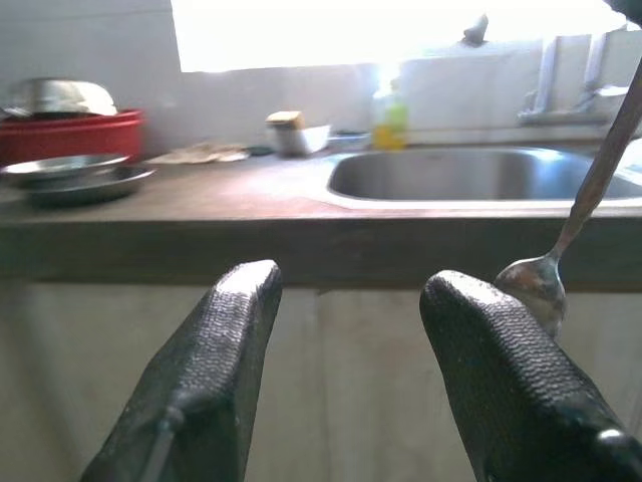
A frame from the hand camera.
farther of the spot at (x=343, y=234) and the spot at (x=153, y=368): the spot at (x=343, y=234)
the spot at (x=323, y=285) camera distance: 474 mm
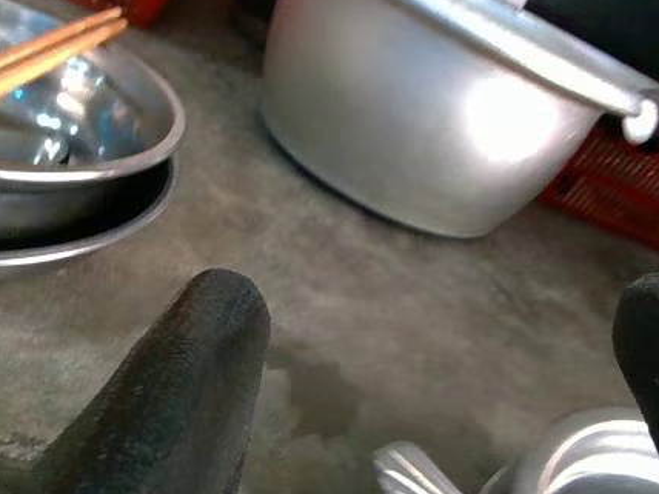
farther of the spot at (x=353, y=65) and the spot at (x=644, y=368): the spot at (x=353, y=65)
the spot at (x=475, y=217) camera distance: 350 mm
